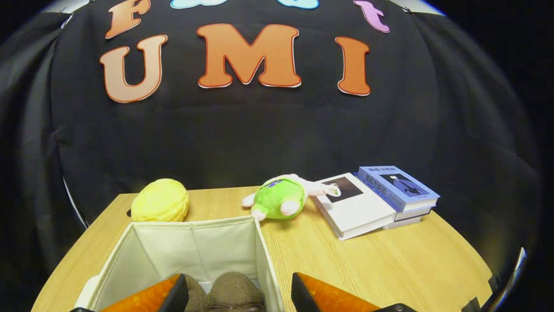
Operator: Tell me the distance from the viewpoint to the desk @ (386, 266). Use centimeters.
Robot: Close to 34.0 cm.
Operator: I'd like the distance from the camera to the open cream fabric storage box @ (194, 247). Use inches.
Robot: Close to 9.5 in.
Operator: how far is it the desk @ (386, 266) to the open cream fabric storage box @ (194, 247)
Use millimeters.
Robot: It comes to 392 mm.
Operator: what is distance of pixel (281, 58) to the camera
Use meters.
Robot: 0.661 m, roughly.
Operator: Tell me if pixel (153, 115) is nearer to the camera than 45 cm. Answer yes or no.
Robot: No
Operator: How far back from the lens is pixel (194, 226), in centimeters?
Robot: 23.4 cm or so.
